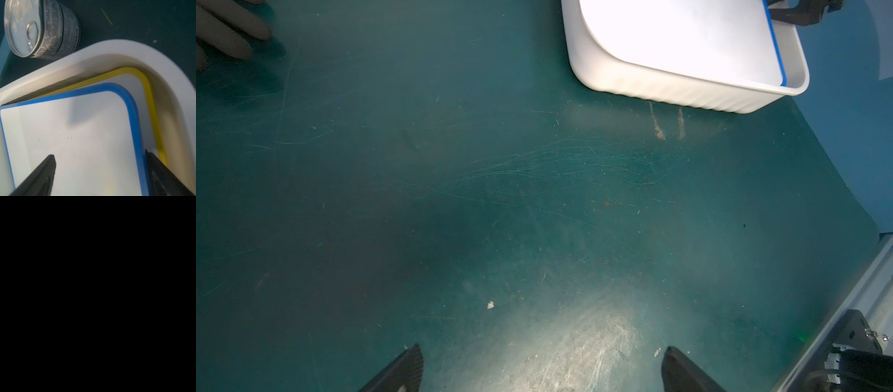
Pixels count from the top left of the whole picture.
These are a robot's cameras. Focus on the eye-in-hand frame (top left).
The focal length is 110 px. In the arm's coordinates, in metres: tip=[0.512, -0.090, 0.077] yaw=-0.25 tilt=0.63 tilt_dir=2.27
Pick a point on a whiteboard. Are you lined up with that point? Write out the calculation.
Whiteboard: at (74, 133)
Spot straight below the gripper: (104, 154)
Offset right in the picture: about -0.035 m
Offset up in the picture: about 0.012 m
Picture right, in the arm's axes = (cos(yaw), sin(yaw)) = (cos(-0.25), sin(-0.25)) = (0.969, -0.247)
Picture up, in the arm's axes = (-sin(yaw), cos(yaw)) = (0.247, 0.969)
Move = offset right * picture right + offset up * picture up = -0.035 * (0.969, -0.247) + 0.012 * (0.247, 0.969) = (-0.031, 0.020) m
New position = tip + move = (0.512, -0.090) + (-0.031, 0.020) = (0.481, -0.070) m
Distance to move = sqrt((-0.031)^2 + 0.020^2) = 0.037 m
Lined up (within 0.02 m)? 0.037 >= 0.02, so no
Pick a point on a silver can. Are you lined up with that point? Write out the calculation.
Silver can: at (41, 30)
Spot straight below the gripper: (104, 154)
Offset right in the picture: about -0.065 m
Offset up in the picture: about 0.109 m
Picture right, in the arm's axes = (cos(yaw), sin(yaw)) = (cos(-0.25), sin(-0.25)) = (0.969, -0.247)
Picture up, in the arm's axes = (-sin(yaw), cos(yaw)) = (0.247, 0.969)
Move = offset right * picture right + offset up * picture up = -0.065 * (0.969, -0.247) + 0.109 * (0.247, 0.969) = (-0.036, 0.122) m
New position = tip + move = (0.512, -0.090) + (-0.036, 0.122) = (0.476, 0.032) m
Distance to move = sqrt((-0.036)^2 + 0.122^2) = 0.127 m
Lined up (within 0.02 m)? 0.127 >= 0.02, so no
